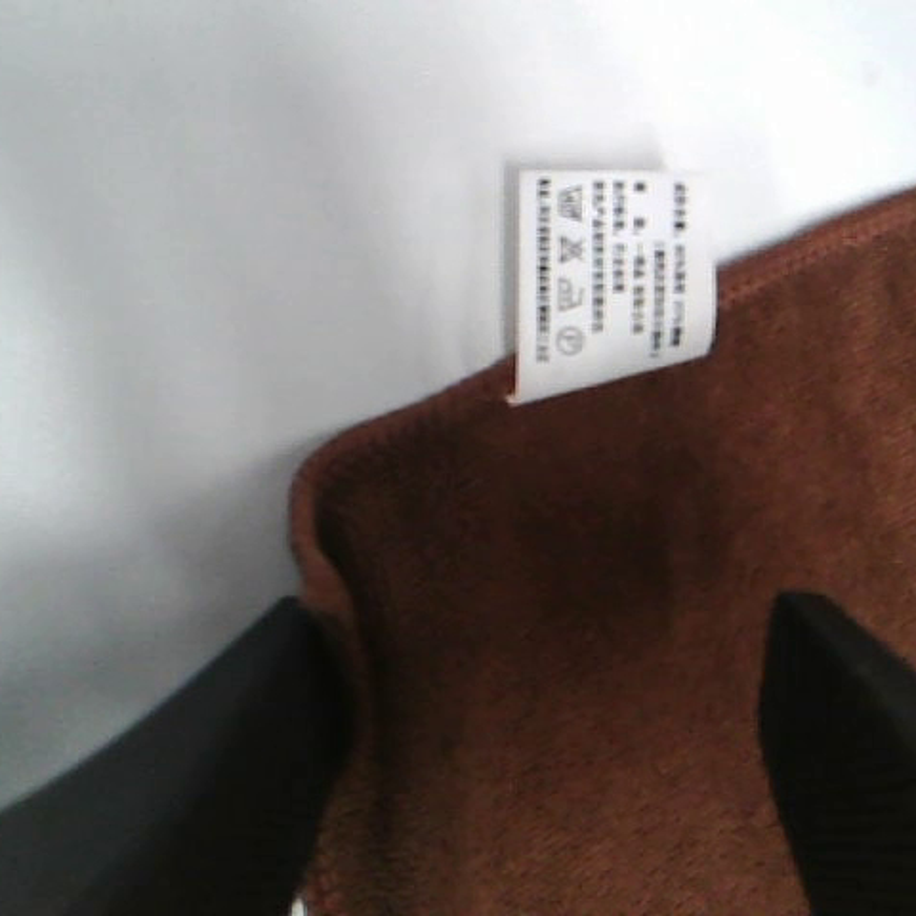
To reach the dark reddish-brown towel @ (915, 434), the hand has to go right.
